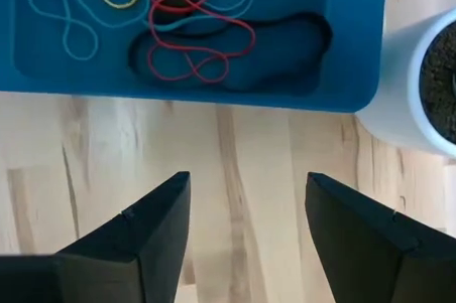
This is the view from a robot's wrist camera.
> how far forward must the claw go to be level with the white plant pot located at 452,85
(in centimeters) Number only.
10.0
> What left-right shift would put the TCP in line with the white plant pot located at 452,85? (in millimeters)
128 to the right
